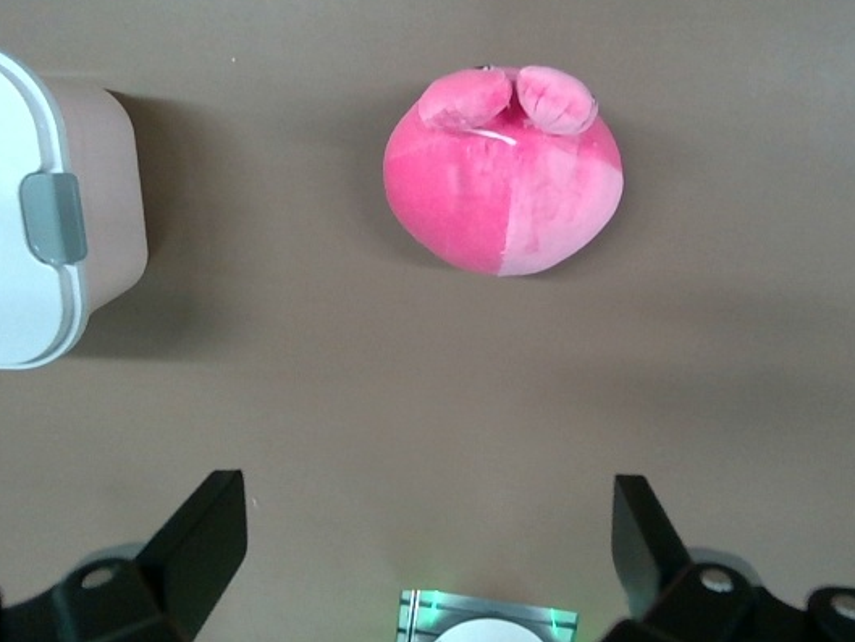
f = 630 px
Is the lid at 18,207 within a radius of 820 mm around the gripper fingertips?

Yes.

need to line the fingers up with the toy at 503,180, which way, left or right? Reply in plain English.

right

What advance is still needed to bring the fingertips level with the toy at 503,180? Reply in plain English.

Around 280 mm forward.

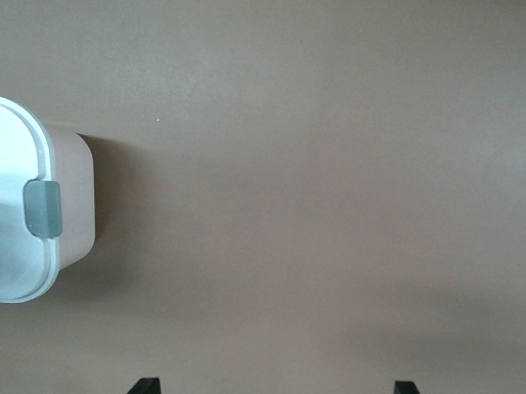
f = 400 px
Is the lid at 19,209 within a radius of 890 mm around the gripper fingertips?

Yes.

